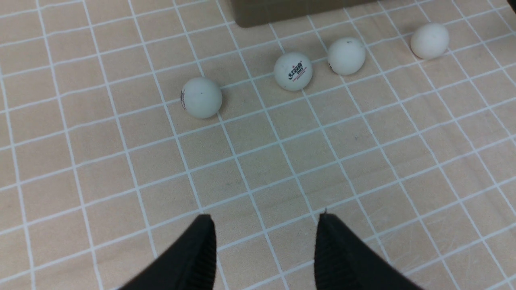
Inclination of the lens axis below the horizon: 66 deg
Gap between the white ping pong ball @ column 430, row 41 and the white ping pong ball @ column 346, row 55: 6.7 cm
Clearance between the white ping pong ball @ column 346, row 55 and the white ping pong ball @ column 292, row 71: 2.8 cm
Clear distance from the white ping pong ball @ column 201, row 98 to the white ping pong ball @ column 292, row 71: 5.9 cm
